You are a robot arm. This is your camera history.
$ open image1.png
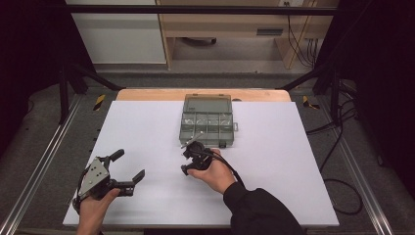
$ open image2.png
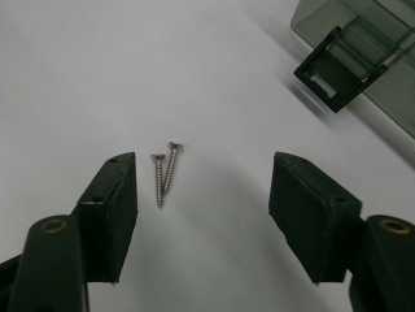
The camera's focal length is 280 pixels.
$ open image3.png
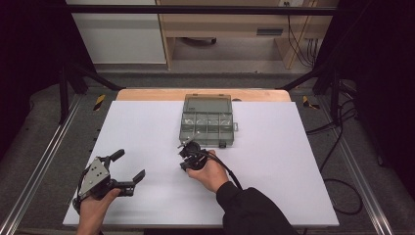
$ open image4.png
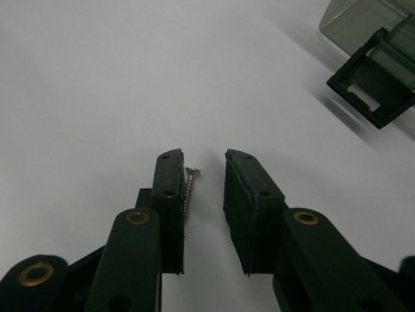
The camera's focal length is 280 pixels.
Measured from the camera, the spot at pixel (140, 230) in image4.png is 0.064m away.
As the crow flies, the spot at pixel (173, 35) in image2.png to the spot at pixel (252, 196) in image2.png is 0.095m.
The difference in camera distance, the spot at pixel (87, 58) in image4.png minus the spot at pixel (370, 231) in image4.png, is 0.024m.
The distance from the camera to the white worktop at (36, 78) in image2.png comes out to 0.144m.
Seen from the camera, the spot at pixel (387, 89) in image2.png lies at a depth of 0.130m.
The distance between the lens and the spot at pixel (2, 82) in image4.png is 0.135m.
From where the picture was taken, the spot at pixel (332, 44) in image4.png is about 0.135m away.
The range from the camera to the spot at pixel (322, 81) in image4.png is 0.130m.
